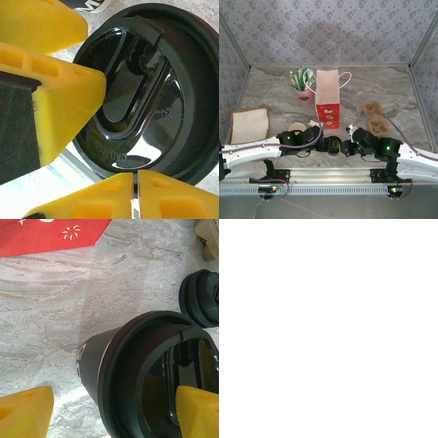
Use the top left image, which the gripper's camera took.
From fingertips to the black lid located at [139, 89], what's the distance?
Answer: Estimated at 1.5 inches.
